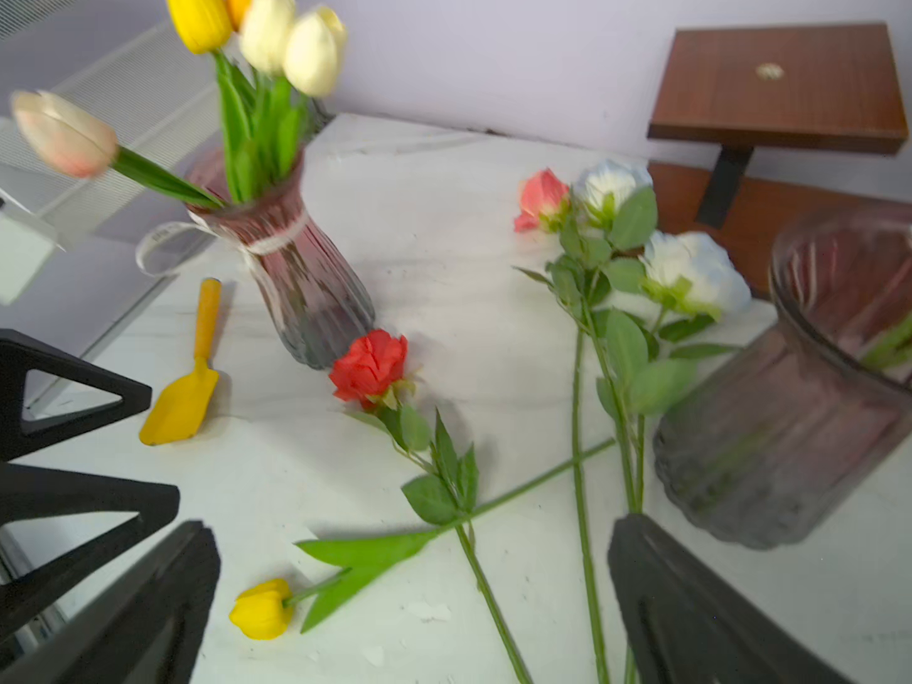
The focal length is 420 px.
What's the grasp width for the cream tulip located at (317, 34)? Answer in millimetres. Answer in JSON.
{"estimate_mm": 32}
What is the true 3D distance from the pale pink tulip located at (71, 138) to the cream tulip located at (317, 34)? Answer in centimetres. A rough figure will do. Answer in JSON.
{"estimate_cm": 14}
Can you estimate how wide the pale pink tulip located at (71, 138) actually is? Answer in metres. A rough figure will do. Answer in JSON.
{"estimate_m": 0.03}
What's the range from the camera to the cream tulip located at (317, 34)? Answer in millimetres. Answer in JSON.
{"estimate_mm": 233}
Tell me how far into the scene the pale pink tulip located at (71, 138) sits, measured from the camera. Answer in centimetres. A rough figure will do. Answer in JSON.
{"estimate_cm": 23}
